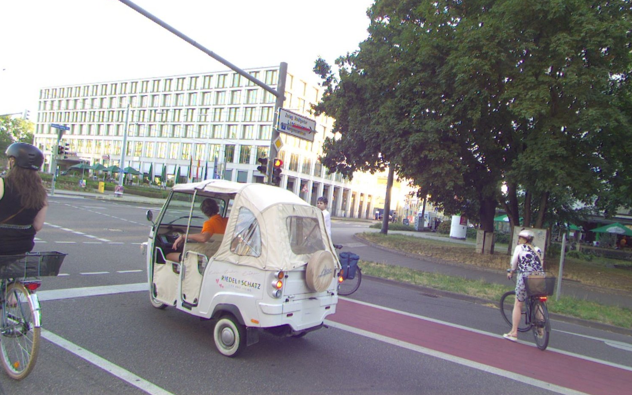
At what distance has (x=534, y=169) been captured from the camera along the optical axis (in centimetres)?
1281

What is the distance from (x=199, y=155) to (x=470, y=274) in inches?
2438

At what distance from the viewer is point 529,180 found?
15.5m

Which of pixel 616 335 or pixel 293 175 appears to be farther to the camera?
pixel 293 175

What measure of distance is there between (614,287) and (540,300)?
32.3 feet

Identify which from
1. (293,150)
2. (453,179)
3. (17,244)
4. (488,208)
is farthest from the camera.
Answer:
(293,150)

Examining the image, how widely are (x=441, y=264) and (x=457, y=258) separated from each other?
3.90 ft

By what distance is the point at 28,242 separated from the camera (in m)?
3.42

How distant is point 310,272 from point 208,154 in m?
76.5

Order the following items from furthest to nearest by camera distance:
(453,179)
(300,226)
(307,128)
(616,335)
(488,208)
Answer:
1. (488,208)
2. (307,128)
3. (453,179)
4. (616,335)
5. (300,226)

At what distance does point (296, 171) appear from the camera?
247ft

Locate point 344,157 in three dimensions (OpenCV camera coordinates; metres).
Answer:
(1.27, -1.71, 18.86)

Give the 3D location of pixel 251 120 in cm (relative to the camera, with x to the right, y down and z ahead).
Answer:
(-1085, -1257, 7307)

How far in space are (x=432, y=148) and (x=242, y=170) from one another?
61.2 m

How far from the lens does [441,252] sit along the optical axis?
18681 mm

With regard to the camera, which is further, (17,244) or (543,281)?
(543,281)

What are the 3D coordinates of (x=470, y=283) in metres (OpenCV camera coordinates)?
(4.56, 2.44, 12.02)

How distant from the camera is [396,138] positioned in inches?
575

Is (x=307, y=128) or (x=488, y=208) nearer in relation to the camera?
(x=307, y=128)

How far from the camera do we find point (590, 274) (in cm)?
1483

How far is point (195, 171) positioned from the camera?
79.6m

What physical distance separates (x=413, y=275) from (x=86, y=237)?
9778mm

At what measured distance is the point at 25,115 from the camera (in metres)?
32.6
